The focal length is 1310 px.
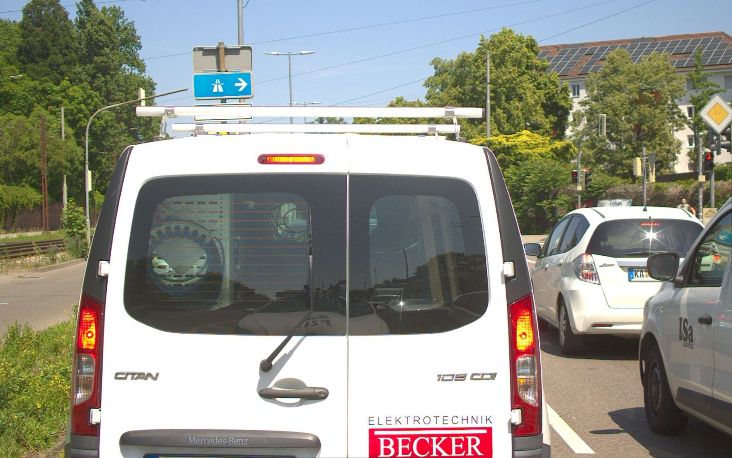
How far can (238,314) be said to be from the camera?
484cm

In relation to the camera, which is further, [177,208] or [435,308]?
[435,308]

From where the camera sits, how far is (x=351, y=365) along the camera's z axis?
4406mm

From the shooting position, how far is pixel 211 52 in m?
26.4

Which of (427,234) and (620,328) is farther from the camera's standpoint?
(620,328)

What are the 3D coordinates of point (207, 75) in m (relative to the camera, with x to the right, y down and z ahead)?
(-3.14, -2.97, 26.26)

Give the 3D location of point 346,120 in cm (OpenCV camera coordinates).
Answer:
(-6, -37, 467)

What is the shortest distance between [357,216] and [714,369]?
3.76 meters

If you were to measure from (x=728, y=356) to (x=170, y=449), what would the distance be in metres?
3.90

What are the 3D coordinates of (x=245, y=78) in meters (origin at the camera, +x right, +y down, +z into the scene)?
(-2.37, -2.90, 26.23)

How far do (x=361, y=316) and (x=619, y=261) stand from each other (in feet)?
28.9

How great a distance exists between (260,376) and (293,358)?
0.15 metres

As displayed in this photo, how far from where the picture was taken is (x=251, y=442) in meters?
4.37

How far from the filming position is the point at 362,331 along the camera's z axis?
14.4 feet

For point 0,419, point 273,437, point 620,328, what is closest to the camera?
point 273,437

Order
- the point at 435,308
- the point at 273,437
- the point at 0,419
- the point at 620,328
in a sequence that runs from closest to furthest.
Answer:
the point at 273,437
the point at 435,308
the point at 0,419
the point at 620,328

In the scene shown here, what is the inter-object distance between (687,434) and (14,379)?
4860mm

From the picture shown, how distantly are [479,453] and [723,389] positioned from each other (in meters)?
3.32

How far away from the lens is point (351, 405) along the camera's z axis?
4.41m

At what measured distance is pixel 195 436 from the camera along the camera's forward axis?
440cm

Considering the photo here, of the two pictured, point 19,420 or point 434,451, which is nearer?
point 434,451

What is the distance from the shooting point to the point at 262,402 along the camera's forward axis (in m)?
4.38

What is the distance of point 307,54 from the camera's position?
60373mm
